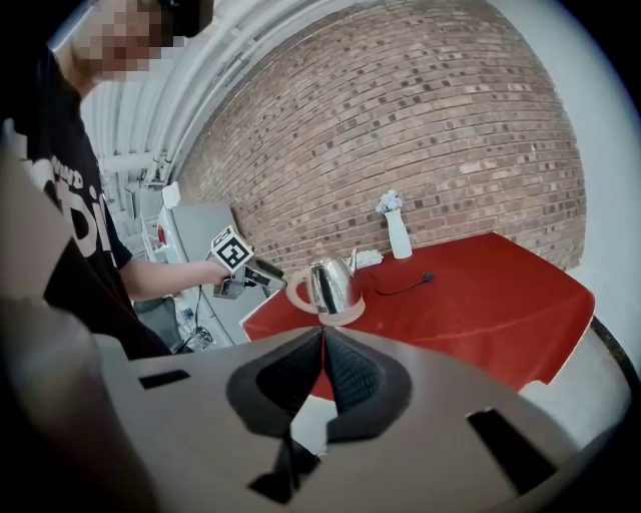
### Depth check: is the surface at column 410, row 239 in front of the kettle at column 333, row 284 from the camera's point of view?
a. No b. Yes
a

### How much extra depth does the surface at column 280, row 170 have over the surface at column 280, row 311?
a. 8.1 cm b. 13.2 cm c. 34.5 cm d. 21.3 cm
c

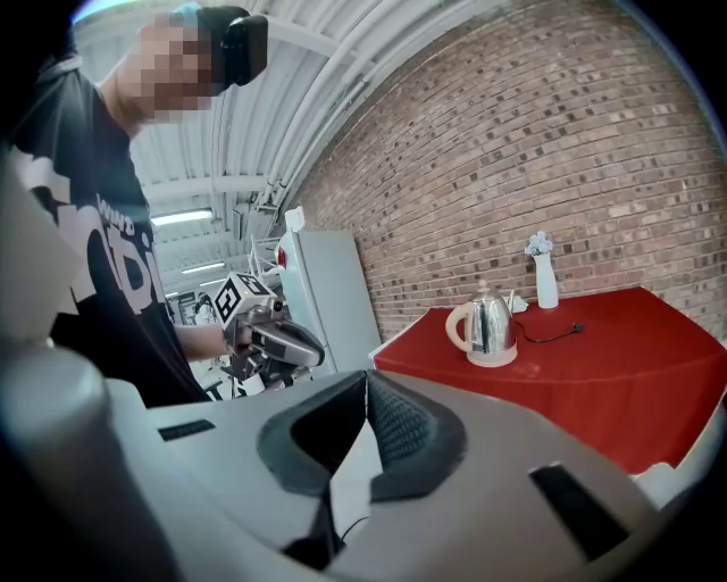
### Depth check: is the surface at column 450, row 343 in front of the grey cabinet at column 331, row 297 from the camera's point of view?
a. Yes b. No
a

